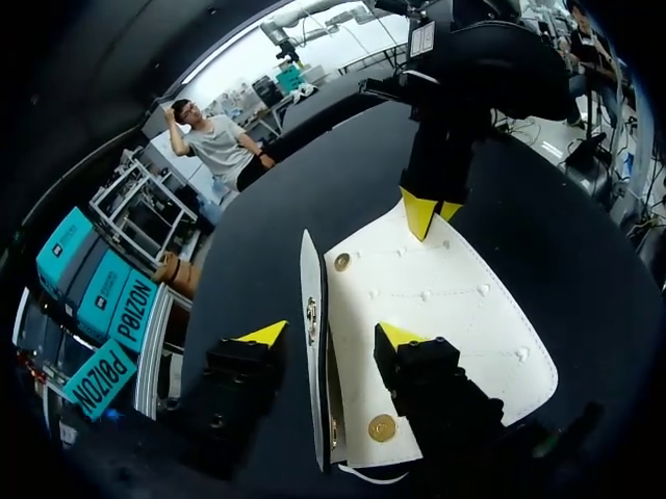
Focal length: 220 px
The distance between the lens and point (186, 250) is 117.6 in.
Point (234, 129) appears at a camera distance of 53.0 in.
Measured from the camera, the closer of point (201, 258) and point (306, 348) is point (306, 348).
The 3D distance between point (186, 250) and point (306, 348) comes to 142.2 in.
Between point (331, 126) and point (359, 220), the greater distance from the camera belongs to point (331, 126).
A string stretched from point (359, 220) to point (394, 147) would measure 7.0 in.
